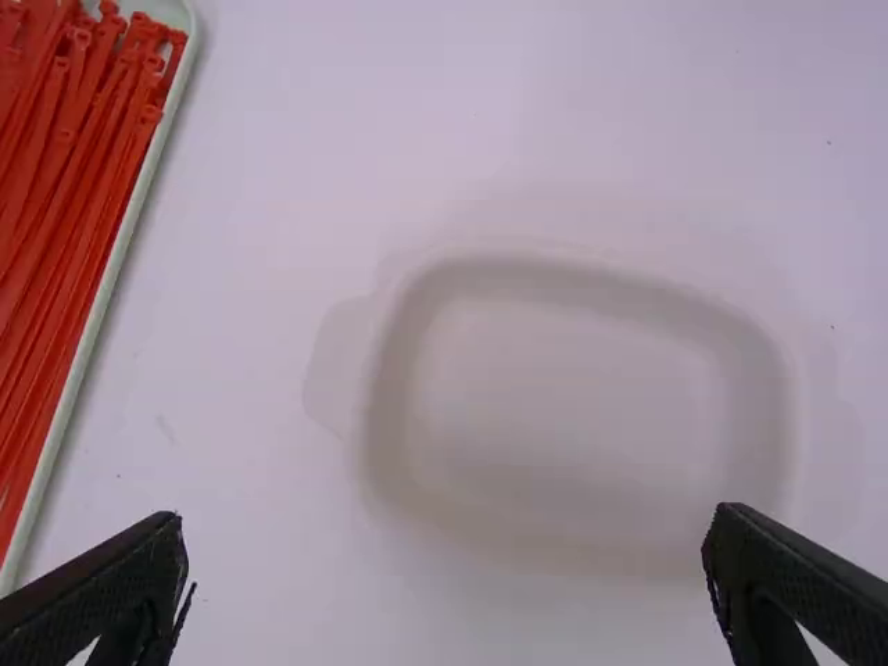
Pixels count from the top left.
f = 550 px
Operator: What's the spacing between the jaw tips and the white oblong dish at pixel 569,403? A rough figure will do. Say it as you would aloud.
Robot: nineteen centimetres
